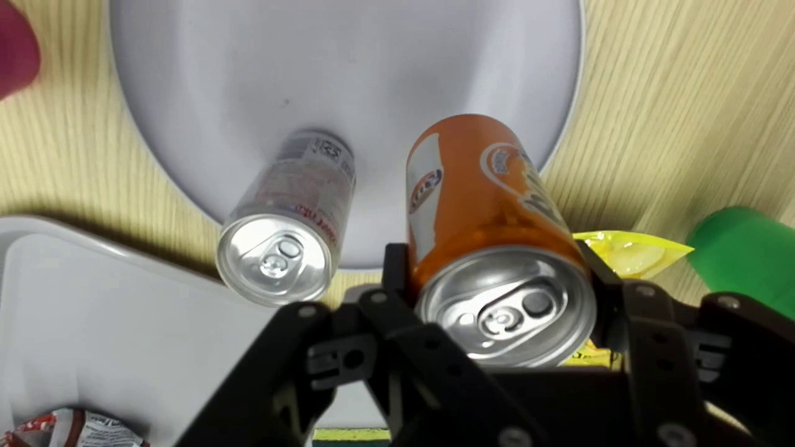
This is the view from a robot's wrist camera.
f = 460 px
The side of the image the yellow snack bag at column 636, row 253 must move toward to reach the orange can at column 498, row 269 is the left.
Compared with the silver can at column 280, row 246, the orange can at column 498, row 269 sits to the right in the photo.
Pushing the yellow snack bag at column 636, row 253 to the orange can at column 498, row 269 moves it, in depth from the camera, closer
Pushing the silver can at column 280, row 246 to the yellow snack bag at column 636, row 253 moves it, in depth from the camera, farther
